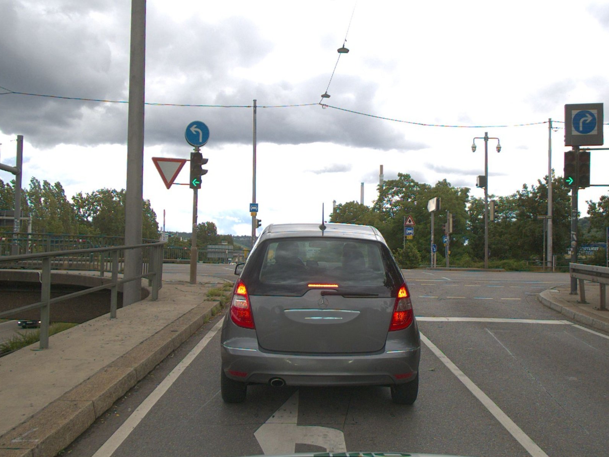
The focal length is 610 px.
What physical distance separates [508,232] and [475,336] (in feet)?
169

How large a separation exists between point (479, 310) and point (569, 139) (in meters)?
5.62

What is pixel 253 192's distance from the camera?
152 feet

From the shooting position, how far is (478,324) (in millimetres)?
10306

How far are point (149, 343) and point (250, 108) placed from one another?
40.7m

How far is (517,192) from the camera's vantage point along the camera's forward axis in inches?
1991

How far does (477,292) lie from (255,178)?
3137 cm

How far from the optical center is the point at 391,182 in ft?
244

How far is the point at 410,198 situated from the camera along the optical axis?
71.1 metres

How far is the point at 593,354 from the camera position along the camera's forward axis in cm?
779

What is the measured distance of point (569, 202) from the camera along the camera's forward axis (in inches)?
1902

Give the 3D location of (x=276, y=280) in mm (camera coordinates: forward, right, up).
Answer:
(5241, -236, -424)

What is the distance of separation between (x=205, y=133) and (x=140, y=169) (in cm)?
404

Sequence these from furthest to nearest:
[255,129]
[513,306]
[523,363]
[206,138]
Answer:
[255,129]
[206,138]
[513,306]
[523,363]

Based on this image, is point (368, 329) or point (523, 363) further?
point (523, 363)

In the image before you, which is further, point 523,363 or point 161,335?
point 161,335

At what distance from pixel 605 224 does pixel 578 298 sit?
4095 centimetres

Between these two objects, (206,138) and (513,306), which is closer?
(513,306)

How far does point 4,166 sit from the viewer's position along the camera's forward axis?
130ft

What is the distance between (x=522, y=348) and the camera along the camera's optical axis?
814 centimetres

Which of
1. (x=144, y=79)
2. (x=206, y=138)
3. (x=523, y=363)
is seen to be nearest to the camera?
(x=523, y=363)

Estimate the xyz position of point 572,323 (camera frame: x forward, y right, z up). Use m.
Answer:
(10.80, 4.78, -1.62)

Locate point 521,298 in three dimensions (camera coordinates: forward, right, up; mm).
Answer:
(15247, 5452, -1680)
